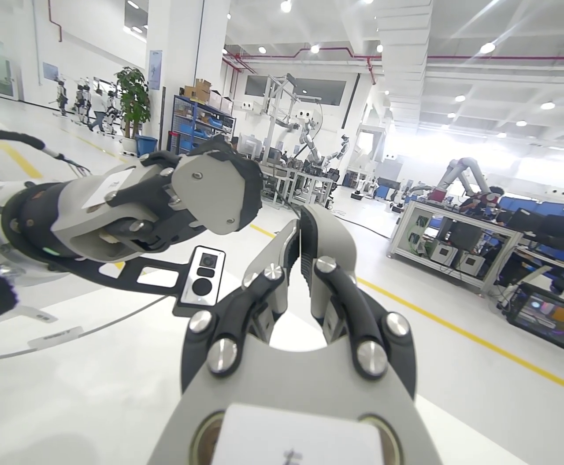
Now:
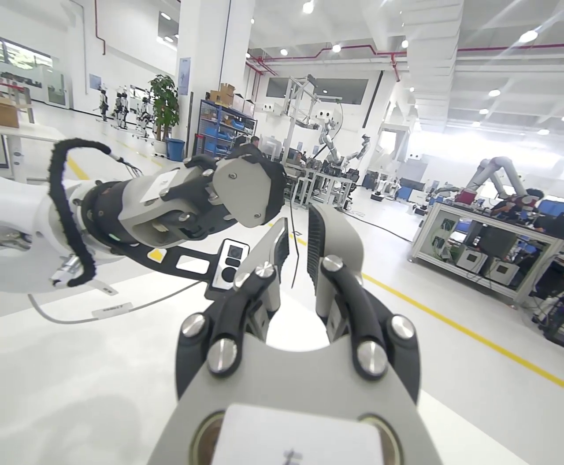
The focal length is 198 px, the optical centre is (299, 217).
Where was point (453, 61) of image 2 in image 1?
[423, 67]
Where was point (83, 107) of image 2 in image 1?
[36, 99]
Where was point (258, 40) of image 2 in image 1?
[236, 36]
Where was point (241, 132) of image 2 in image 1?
[219, 130]
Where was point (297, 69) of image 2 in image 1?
[276, 68]
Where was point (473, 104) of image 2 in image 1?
[442, 108]
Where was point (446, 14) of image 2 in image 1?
[417, 21]
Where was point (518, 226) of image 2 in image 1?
[483, 221]
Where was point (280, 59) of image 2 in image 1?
[258, 57]
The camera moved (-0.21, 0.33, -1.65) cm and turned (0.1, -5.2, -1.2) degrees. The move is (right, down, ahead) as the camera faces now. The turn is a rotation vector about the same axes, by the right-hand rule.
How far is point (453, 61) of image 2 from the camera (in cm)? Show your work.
Same point in image 1: (423, 67)
Lens distortion: small
Without the rotation = (423, 67) rotated by (-0.1, 5.2, 1.2) degrees = (453, 61)
Disparity in x = 453 - 453 = 0 px, too small to triangulate
Depth ≈ 382.0 cm
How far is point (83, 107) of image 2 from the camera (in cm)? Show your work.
Same point in image 1: (36, 99)
Lens distortion: too large to triangulate
Depth ≈ 557.1 cm
